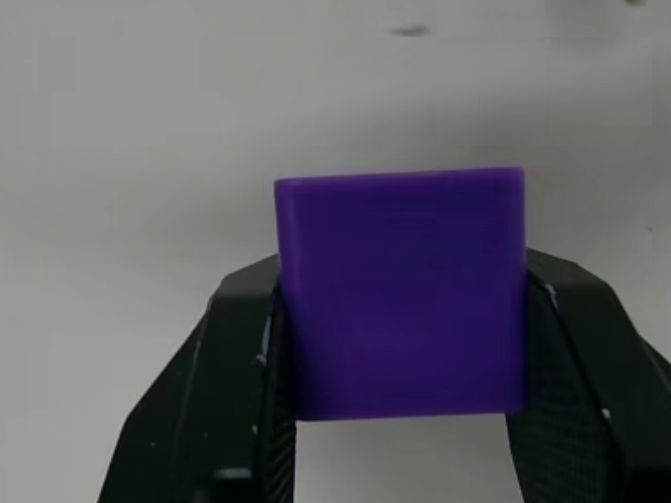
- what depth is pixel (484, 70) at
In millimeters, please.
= 114
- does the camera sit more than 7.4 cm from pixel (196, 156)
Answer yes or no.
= yes
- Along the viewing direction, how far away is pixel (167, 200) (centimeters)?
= 11.6
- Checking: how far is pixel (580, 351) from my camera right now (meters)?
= 0.068
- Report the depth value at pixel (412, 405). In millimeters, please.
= 78
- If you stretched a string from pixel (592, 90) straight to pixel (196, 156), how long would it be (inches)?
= 2.8
